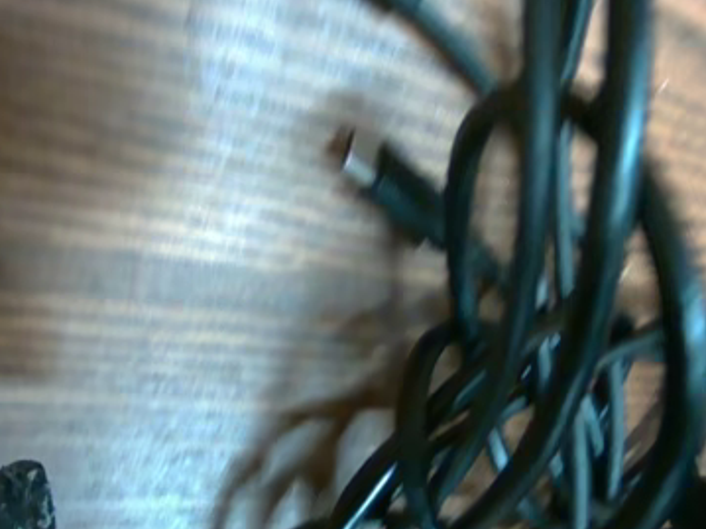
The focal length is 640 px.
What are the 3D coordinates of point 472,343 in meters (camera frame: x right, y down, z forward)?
(0.025, 0.016, 0.131)

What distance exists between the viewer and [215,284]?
120 millimetres

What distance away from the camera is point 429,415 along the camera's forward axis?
0.415 ft

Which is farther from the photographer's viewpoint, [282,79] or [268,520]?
[268,520]

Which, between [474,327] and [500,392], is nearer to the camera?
[500,392]

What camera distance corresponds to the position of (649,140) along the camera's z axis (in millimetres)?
143

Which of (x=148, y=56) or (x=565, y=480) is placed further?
(x=565, y=480)

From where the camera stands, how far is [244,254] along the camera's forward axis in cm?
12.1

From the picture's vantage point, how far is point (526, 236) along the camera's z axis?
0.095 metres

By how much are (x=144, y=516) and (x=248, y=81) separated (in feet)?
0.286

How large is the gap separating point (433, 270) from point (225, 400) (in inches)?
1.97

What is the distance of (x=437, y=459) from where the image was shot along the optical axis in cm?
12.2

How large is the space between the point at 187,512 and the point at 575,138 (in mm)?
113

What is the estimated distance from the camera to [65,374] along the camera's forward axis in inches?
4.58

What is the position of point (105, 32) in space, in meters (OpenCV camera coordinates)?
(-0.039, -0.037, 0.104)

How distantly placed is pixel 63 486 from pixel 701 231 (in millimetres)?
154

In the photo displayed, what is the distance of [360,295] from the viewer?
5.14 inches

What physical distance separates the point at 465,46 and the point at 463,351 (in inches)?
2.39

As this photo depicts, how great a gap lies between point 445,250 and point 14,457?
90 mm

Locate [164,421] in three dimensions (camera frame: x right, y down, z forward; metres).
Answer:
(-0.036, 0.031, 0.124)

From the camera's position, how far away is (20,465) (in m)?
0.090
